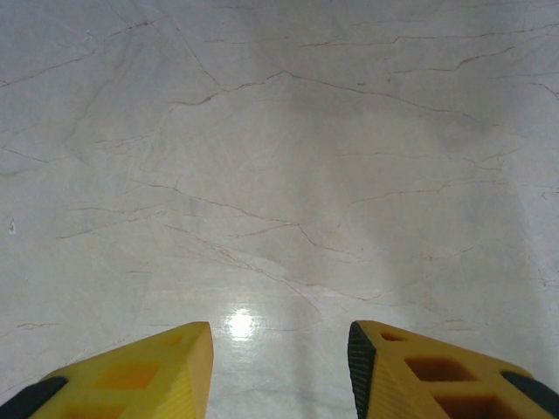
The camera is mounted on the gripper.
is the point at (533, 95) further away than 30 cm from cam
No

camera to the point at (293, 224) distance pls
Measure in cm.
20.4 cm

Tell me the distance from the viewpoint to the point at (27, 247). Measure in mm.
229 mm

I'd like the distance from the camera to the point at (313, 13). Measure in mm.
180 mm

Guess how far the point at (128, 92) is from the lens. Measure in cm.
20.0 cm

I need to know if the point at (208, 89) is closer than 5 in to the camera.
No

